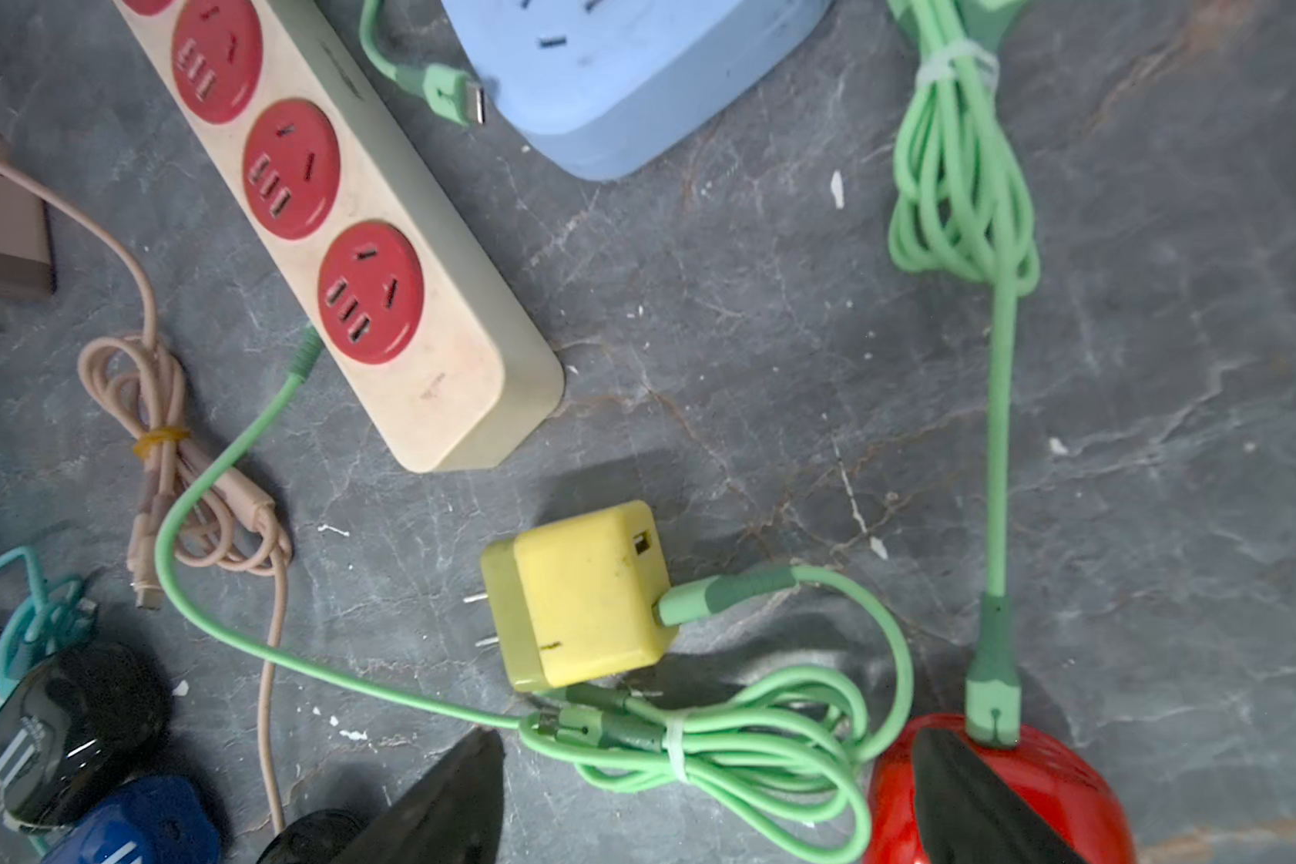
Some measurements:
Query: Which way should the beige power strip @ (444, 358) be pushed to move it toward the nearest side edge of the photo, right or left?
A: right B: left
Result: B
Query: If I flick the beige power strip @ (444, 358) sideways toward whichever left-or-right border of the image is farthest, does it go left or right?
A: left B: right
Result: B
